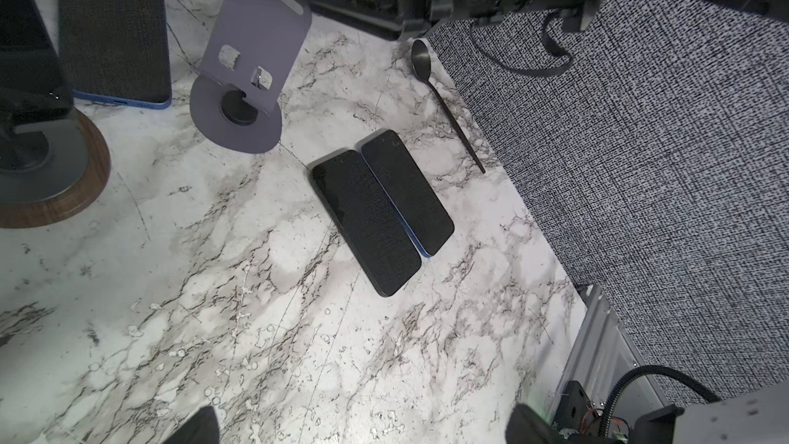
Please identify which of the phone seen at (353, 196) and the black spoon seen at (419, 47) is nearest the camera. The phone
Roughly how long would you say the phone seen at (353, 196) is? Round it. 6 inches
